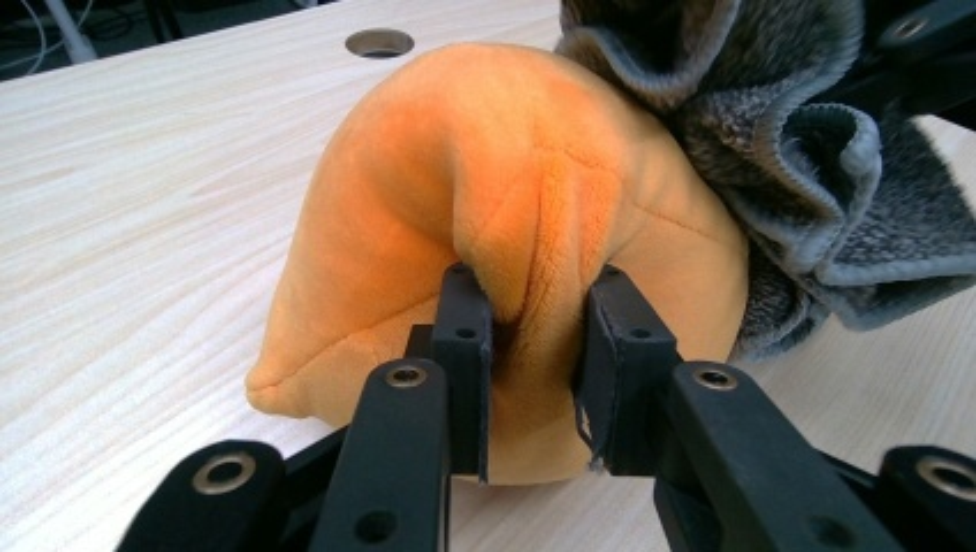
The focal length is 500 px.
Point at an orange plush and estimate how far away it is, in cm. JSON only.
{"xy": [500, 166], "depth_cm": 8.8}
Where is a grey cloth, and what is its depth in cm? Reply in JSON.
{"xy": [827, 178], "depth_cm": 12.2}
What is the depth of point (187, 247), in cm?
22.3
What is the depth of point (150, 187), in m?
0.248
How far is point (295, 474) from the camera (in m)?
0.065
